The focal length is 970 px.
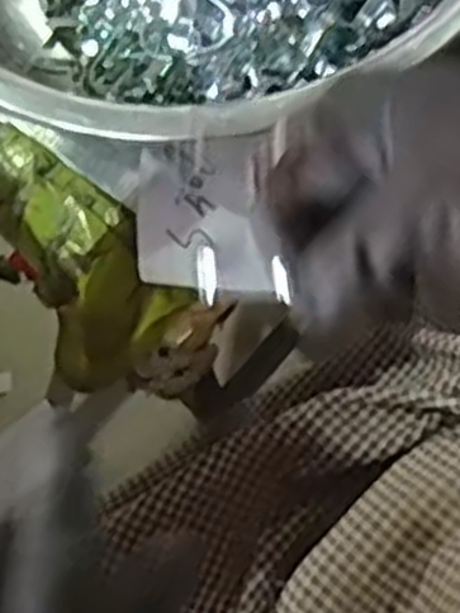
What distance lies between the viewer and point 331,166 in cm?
31.9

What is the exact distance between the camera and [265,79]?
474 millimetres

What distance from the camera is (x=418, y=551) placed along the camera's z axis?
48.8 centimetres

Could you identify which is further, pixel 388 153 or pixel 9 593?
pixel 388 153

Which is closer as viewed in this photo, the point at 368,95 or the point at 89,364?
the point at 368,95

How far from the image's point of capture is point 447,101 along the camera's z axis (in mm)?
317

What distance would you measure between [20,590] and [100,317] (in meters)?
0.30

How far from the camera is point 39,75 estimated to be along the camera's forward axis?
1.891 feet

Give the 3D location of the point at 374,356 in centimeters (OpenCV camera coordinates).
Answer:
(9.4, 3.2, 63.8)

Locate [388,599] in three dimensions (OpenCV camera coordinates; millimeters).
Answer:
(76, 139, 482)

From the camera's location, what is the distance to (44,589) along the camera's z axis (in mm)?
261

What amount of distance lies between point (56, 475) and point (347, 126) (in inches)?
5.67

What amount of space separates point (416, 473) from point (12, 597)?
300 millimetres

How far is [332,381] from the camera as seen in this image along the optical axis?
64.8 centimetres

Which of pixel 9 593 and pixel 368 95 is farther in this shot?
pixel 368 95

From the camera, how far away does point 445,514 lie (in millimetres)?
492

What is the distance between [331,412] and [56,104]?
233mm

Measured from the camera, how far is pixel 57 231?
22.32 inches

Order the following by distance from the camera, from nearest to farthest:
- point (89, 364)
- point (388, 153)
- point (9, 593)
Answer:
point (9, 593) → point (388, 153) → point (89, 364)

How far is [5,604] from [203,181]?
33.8cm

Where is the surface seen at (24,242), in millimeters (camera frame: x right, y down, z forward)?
(-124, -39, 582)

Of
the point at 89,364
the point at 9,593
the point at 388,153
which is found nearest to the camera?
the point at 9,593

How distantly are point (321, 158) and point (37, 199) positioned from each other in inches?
11.42
